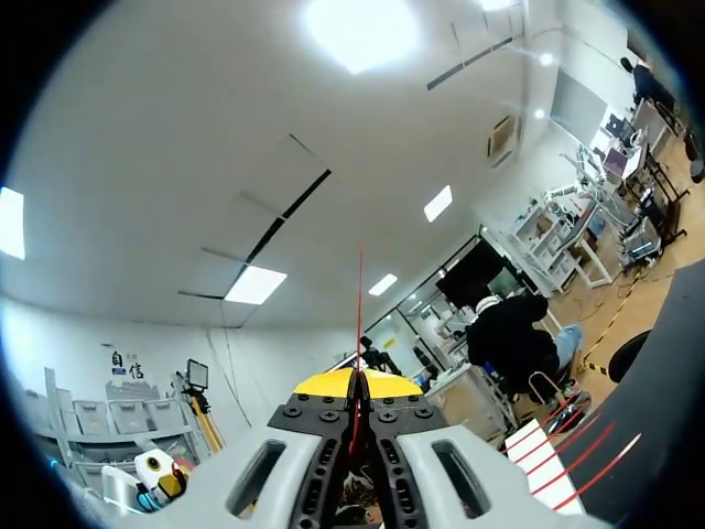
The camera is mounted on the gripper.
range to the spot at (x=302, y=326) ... 14.0 feet
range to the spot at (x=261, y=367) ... 9.0 feet
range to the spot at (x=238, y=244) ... 6.2 feet
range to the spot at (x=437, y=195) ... 10.8 feet
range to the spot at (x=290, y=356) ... 11.1 feet
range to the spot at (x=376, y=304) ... 18.5 feet
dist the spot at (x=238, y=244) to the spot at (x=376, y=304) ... 13.7 feet
